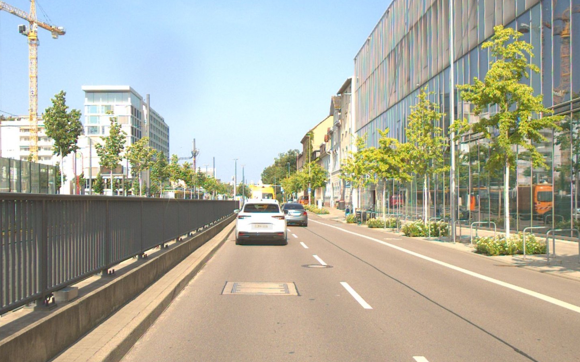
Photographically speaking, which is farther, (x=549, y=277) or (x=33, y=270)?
(x=549, y=277)

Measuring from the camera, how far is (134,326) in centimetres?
699

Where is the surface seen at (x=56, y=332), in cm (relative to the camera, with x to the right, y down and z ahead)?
(-203, 125, 556)

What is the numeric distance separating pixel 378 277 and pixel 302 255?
514cm

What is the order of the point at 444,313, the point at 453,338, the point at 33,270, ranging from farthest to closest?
the point at 444,313
the point at 453,338
the point at 33,270

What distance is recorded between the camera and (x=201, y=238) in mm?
19606

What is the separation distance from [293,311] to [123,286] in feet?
7.55

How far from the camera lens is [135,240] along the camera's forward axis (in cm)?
1017

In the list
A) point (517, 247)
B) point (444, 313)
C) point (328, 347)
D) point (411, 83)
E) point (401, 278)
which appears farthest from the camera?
point (411, 83)

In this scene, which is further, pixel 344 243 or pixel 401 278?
pixel 344 243

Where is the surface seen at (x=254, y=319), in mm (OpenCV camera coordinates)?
(-449, 1685, 8216)

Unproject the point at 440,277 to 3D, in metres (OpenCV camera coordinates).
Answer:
(3.07, 1.89, 13.32)

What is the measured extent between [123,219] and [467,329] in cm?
491

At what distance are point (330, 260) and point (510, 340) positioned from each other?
31.6 feet

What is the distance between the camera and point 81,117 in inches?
1175

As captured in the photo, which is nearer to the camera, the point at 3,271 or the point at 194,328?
the point at 3,271

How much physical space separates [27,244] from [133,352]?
162 centimetres

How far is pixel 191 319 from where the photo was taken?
8.28 m

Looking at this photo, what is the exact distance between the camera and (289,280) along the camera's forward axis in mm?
12437

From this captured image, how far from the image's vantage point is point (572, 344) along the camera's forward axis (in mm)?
7252

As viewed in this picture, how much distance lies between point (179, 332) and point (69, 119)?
953 inches

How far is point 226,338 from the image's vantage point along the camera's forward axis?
23.2ft

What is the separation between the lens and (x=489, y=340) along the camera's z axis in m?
7.33
